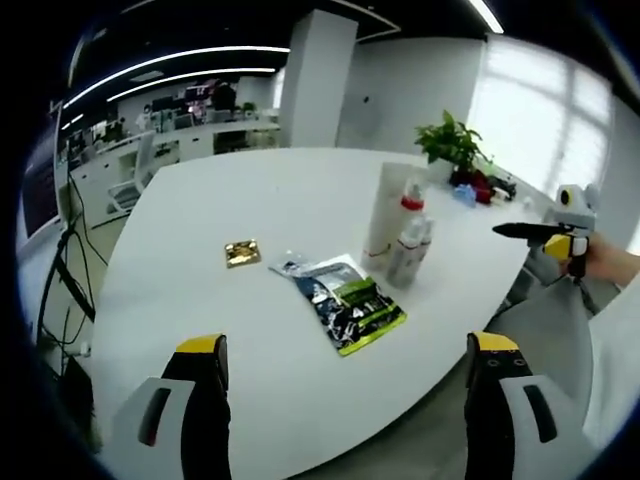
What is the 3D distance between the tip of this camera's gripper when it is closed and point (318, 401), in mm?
134

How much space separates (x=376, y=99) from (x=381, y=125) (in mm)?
450

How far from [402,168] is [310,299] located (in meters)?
0.229

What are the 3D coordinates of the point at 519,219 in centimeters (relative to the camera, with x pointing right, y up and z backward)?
(100.8, 15.2, -87.0)

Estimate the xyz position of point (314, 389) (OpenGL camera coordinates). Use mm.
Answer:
(-29, -159, -195)

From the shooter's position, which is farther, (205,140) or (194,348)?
(205,140)

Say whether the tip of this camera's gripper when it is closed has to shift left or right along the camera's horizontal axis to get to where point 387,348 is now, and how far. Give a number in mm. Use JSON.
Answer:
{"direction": "right", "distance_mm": 64}

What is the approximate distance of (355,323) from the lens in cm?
27.3

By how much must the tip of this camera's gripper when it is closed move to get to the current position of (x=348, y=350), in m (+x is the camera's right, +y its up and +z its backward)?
(0.012, -0.079, -0.116)

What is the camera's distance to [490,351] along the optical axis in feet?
0.239

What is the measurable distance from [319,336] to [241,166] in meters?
0.749

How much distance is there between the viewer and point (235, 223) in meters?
0.421

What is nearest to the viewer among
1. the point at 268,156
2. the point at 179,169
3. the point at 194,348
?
the point at 194,348

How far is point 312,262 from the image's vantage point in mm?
364

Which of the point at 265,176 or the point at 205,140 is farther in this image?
the point at 205,140

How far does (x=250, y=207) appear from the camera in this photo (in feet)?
1.592

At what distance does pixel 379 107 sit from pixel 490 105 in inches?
64.41

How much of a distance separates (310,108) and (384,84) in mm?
1180

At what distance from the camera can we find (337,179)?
727 millimetres

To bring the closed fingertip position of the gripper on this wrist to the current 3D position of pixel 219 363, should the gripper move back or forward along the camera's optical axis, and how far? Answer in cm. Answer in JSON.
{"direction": "back", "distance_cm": 4.8}

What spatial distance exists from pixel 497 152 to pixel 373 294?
2.350 m

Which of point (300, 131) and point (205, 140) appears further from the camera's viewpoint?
point (300, 131)

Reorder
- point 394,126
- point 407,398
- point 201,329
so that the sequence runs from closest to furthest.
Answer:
point 407,398 < point 201,329 < point 394,126

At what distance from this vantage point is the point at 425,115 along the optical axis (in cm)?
214.5

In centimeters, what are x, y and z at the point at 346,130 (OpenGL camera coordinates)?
(9.8, 196.9, -322.2)

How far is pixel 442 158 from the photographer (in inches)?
35.20

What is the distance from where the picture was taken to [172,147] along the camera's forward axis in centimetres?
322.1
